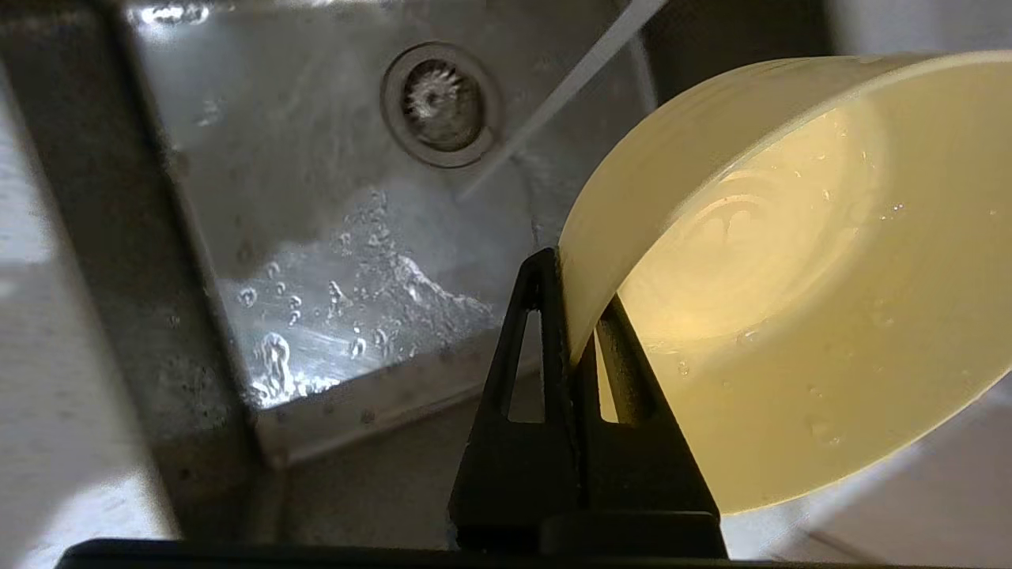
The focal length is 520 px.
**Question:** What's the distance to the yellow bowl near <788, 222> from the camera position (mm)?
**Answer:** 158

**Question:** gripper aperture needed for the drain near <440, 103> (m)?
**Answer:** 0.112

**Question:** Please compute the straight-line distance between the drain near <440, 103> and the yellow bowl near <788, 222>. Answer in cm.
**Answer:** 40.0

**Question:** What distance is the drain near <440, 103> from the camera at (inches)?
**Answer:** 19.4

